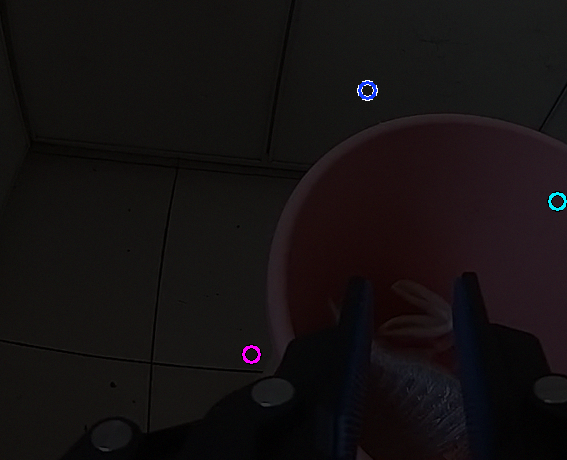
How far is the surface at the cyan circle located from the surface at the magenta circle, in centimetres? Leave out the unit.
47.7
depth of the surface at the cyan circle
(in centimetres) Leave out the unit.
28.5
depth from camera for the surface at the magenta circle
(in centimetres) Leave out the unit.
67.8
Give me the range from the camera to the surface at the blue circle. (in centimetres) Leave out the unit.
67.4
